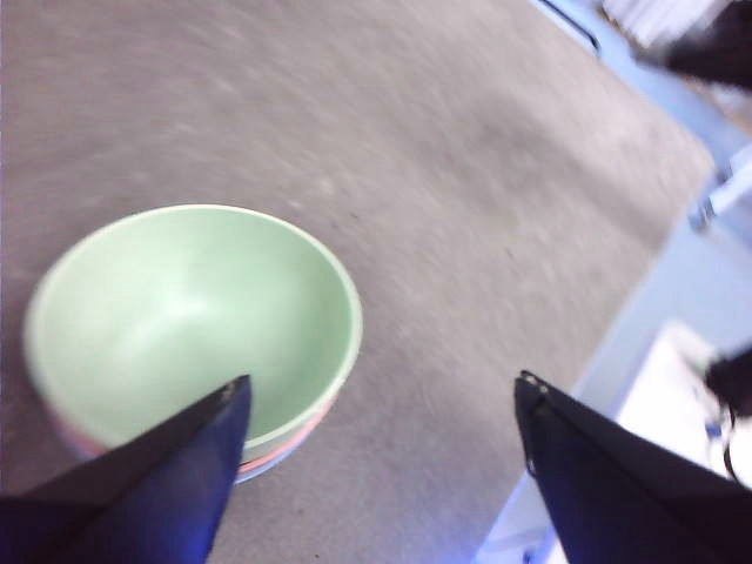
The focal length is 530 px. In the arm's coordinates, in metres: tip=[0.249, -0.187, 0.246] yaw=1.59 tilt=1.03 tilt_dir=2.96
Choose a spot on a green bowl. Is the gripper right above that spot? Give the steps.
Green bowl: at (189, 310)
Going straight down, the gripper lands at: (260, 557)
Gap right in the image ≈ -0.066 m
Gap up in the image ≈ 0.132 m
Image right, in the arm's axes = (cos(yaw), sin(yaw)) = (cos(1.59), sin(1.59)) = (-0.019, 1.000)
Image up, in the arm's axes = (-sin(yaw), cos(yaw)) = (-1.000, -0.019)
Move = gap right · image right + gap up · image up = -0.066 · (-0.019, 1.000) + 0.132 · (-1.000, -0.019) = (-0.131, -0.069) m
Goal = tip + move = (0.249, -0.187) + (-0.131, -0.069) = (0.118, -0.256) m
Length of the move = √((-0.131)² + (-0.069)²) = 0.148 m
Lined up (within 0.02 m)? 0.148 ≥ 0.02, so no
